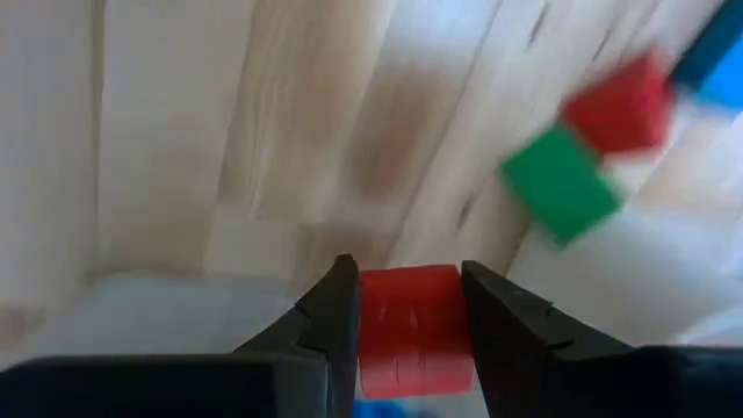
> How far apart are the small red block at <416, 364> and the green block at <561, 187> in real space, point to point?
9.5 cm.
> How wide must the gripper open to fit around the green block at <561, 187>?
3.0 cm.
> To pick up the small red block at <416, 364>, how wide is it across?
2.5 cm.
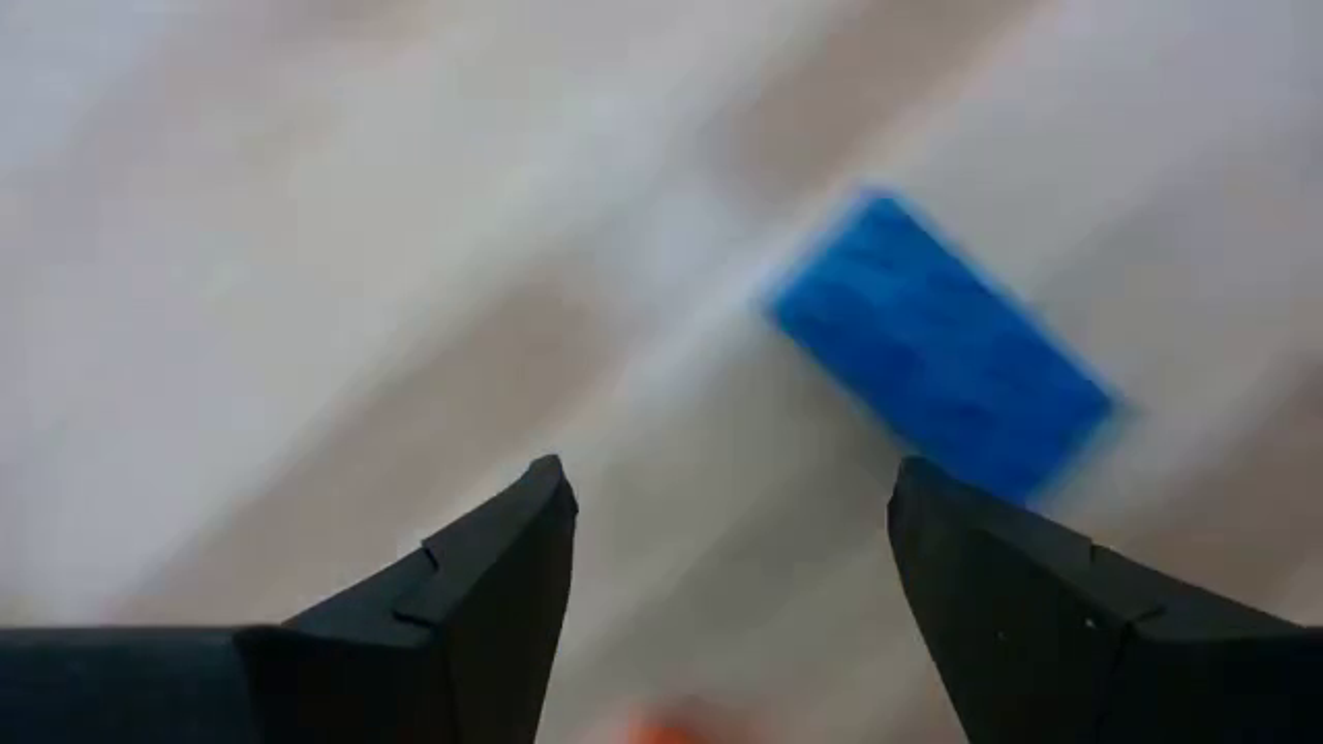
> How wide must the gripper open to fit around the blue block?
3.0 cm.
